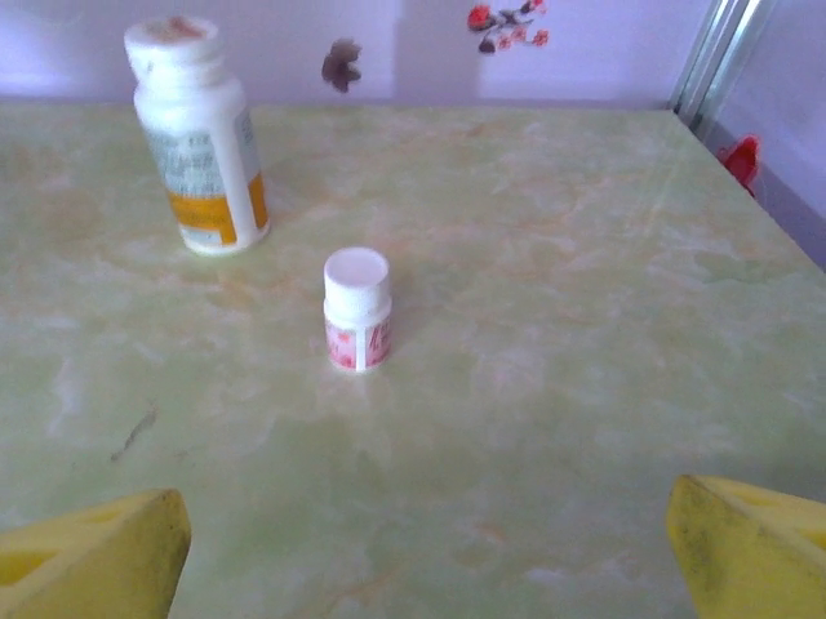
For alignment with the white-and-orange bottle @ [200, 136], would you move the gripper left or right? Left
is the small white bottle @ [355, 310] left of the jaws Yes
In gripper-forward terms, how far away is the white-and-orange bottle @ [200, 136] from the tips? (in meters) ~0.17 m
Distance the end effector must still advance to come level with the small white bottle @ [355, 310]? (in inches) ~5 in
